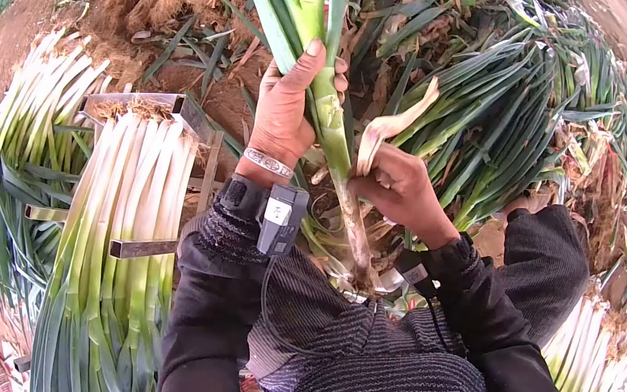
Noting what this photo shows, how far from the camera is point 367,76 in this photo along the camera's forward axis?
80.1 centimetres

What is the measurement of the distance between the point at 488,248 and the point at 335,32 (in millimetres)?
795

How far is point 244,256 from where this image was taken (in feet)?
0.962

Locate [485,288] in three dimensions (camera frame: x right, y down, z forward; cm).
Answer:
(20.7, 11.0, 28.6)

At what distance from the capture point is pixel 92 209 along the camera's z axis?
0.441m

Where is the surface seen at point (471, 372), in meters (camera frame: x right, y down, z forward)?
(0.172, 0.191, 0.233)

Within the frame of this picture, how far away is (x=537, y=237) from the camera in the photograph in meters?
0.481

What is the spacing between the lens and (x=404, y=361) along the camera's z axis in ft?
0.860

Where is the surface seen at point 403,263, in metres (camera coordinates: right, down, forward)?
(0.109, 0.081, 0.328)

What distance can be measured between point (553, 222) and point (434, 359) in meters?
0.494

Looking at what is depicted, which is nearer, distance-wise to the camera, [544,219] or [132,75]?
[544,219]

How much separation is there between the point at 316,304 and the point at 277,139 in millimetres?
241

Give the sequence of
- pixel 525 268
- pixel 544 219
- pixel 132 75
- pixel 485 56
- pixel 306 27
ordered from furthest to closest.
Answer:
pixel 132 75, pixel 485 56, pixel 544 219, pixel 525 268, pixel 306 27

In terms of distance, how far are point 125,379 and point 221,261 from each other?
417mm

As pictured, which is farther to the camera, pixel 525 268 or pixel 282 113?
pixel 525 268

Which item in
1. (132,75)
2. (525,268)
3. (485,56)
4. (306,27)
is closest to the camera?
(306,27)

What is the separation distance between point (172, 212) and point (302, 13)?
0.464 meters

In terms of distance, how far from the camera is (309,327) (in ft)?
1.228

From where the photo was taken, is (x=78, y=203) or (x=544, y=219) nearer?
(x=78, y=203)

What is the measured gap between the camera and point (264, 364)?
1.159 ft

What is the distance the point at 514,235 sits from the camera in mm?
559

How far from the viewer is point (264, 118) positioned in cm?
28.1

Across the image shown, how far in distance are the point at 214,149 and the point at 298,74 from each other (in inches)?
16.20
